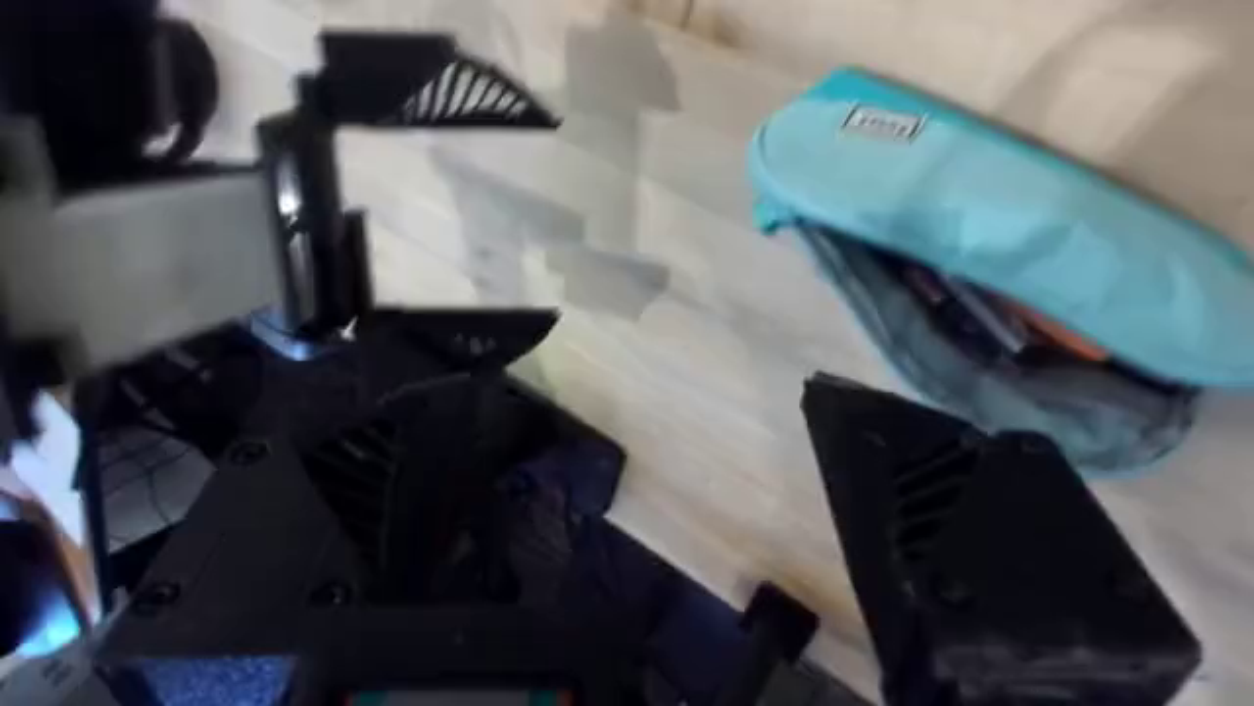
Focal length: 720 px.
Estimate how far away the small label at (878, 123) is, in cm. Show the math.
Actual size: about 3.3 cm
Edges: (846, 118), (919, 130)
Size in pixels = sqrt((919 - 846)^2 + (130 - 118)^2) = 74 px
Depth = focal length * actual size / size in pixels = 720 * 3.3 / 74 = 32.1 cm
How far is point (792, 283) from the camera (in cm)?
42.7
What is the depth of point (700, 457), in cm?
50.4
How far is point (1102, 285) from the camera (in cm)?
28.0
